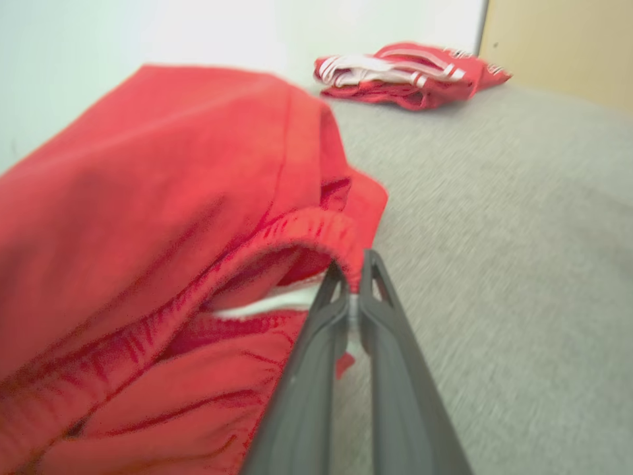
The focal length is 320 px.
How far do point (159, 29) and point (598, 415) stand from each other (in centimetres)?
54.2

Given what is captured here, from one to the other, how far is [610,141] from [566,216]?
0.163 metres

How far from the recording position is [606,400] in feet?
0.367

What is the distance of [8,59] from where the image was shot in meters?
0.332

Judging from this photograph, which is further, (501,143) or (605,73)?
(605,73)

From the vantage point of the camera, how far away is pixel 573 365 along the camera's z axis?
0.401ft

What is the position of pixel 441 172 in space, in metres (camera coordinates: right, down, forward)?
(0.092, -0.048, 0.228)

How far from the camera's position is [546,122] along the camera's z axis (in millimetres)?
305

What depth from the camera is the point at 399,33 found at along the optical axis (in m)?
0.749

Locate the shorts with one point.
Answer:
[126,230]

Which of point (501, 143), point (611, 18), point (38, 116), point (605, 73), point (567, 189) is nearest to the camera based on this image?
point (567, 189)

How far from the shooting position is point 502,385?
117 millimetres

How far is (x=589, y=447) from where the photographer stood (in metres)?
0.100

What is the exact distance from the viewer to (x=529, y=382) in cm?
11.7

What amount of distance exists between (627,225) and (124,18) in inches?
20.84

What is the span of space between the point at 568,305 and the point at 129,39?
1.654 feet

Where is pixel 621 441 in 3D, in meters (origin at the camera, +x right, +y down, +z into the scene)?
(0.115, 0.078, 0.101)

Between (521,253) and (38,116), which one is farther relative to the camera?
(38,116)
